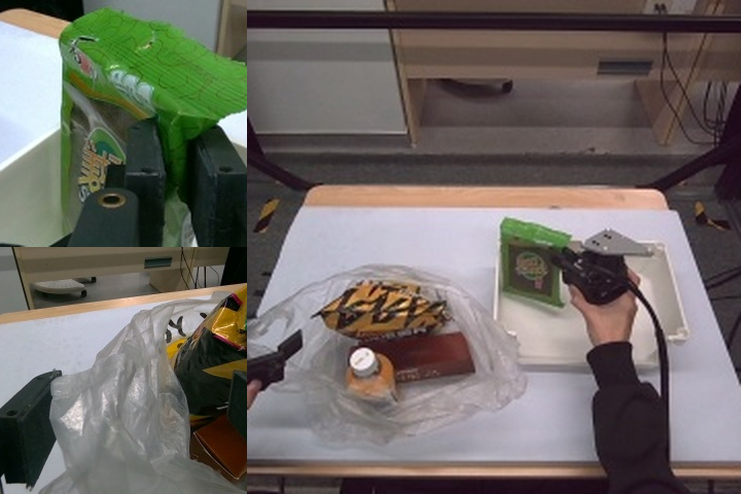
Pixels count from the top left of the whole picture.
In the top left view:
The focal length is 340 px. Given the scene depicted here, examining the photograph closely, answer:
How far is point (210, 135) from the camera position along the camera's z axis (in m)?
0.092

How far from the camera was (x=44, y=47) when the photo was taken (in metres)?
0.452

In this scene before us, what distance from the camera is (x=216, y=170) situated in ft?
0.247

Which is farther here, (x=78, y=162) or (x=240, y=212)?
(x=78, y=162)

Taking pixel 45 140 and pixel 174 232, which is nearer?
pixel 174 232

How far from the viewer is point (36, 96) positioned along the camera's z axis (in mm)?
361

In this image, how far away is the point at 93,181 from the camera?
157 mm

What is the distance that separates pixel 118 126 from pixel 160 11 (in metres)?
1.461

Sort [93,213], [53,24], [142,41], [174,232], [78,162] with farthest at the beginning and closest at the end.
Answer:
1. [53,24]
2. [78,162]
3. [142,41]
4. [174,232]
5. [93,213]

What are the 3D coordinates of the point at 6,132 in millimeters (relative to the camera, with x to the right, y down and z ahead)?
(-107, 9, 316)

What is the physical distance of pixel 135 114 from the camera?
0.359ft

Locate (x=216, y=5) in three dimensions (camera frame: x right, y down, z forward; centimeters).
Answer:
(37.3, -47.1, 132.7)

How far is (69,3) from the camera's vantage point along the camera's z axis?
150.7 centimetres

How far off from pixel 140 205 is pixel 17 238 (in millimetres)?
137

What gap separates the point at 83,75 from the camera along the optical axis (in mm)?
130

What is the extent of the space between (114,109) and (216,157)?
0.162 ft

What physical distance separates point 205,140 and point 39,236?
150 millimetres
